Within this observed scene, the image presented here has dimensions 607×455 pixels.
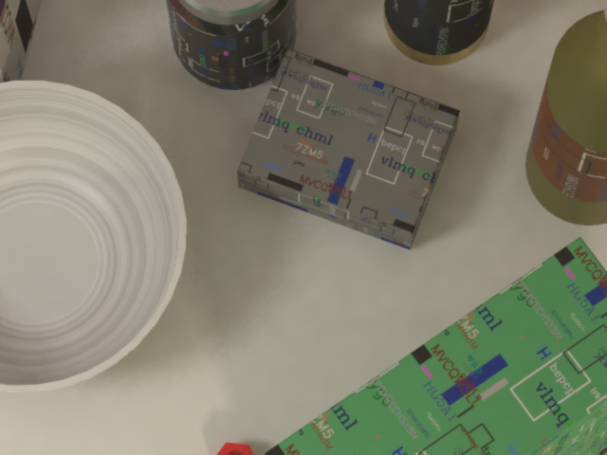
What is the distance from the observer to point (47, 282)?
1.248 metres

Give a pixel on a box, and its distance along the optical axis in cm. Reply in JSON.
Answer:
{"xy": [348, 148], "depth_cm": 124.0}

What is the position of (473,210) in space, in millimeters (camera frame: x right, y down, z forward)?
(83, -8, 1262)

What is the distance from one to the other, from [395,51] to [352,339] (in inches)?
5.82

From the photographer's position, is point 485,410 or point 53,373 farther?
point 53,373

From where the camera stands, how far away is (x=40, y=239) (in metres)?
1.254

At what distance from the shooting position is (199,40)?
1214mm

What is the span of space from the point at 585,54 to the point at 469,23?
139mm

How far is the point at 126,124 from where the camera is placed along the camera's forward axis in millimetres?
1220

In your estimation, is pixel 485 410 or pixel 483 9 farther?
pixel 483 9

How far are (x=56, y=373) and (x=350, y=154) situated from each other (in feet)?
0.570

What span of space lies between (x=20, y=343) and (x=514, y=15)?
0.960 feet

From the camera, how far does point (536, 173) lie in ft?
4.062

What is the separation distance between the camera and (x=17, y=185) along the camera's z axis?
126.0 centimetres

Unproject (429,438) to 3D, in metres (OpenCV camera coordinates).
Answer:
(0.049, 0.083, 1.022)

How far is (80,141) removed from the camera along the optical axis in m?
1.248

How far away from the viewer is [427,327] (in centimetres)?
124.6
